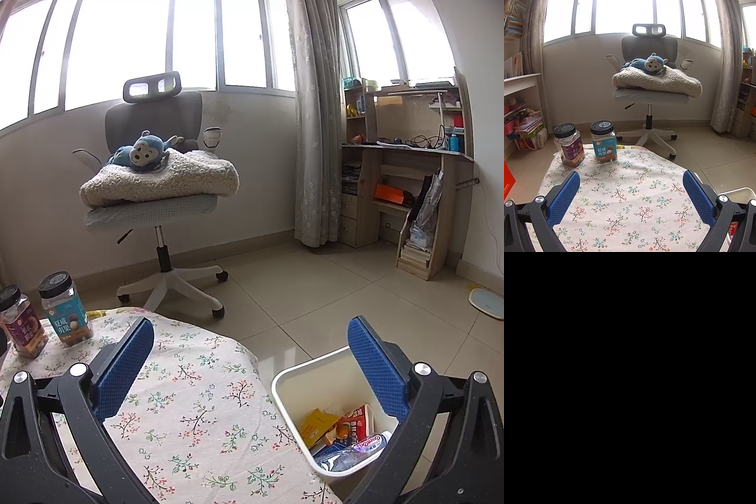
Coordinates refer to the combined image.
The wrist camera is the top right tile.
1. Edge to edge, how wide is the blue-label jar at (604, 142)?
roughly 9 centimeters
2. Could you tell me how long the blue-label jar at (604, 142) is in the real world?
roughly 18 centimeters
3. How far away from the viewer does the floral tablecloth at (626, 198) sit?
roughly 38 centimeters
